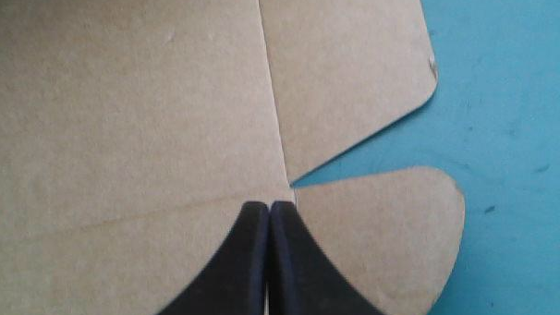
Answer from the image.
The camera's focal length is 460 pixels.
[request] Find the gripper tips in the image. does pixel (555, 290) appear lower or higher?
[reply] lower
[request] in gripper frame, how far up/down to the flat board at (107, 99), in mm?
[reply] down: 30 millimeters
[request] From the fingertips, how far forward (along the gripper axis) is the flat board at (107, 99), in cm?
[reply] approximately 19.9 centimeters
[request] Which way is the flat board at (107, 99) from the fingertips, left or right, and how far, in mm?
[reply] left: 111 millimeters
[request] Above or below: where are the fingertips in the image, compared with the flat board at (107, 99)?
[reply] below
